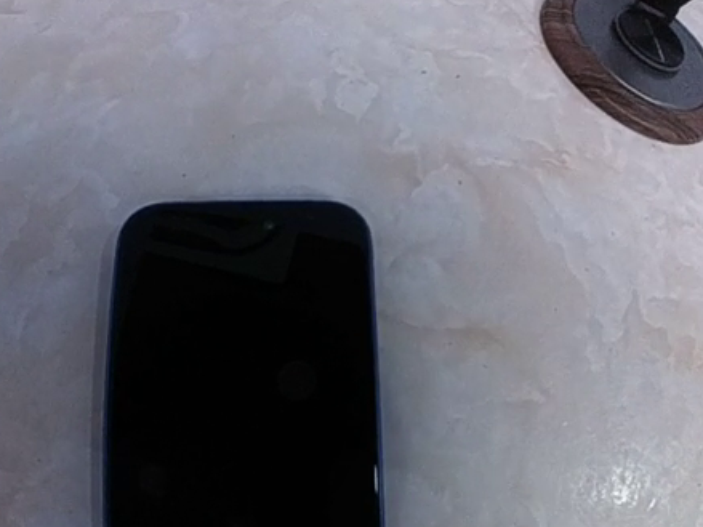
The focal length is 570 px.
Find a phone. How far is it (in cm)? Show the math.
Location: (245, 457)
Edges: (97, 463), (381, 459)
Size in pixels = sqrt((381 - 97)^2 + (463 - 459)^2) = 284 px
Real size: about 7.3 cm
Distance = focal length * real size / size in pixels = 570 * 7.3 / 284 = 14.7 cm
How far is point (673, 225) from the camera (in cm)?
18.2
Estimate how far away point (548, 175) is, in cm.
18.0
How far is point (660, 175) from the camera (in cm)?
18.8
